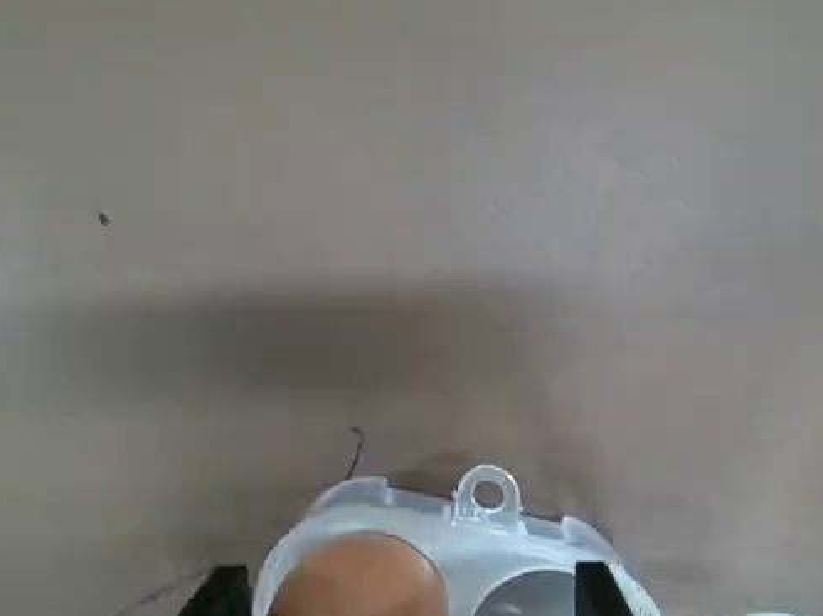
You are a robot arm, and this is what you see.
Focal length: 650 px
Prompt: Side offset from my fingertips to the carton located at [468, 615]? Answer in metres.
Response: right 0.012 metres

